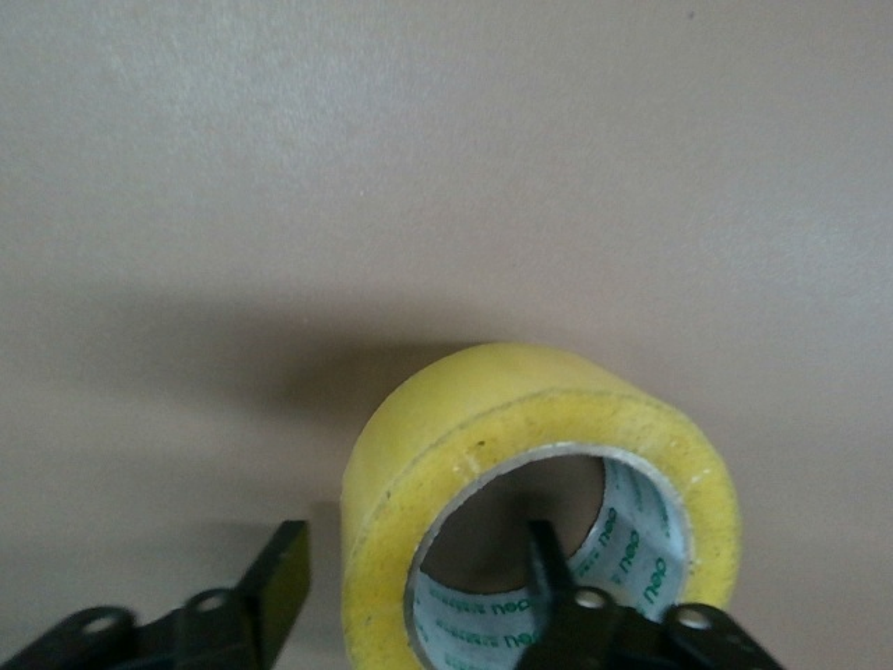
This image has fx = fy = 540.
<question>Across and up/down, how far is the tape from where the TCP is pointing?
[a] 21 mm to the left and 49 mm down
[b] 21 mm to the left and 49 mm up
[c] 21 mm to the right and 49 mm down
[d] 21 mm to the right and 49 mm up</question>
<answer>[d] 21 mm to the right and 49 mm up</answer>
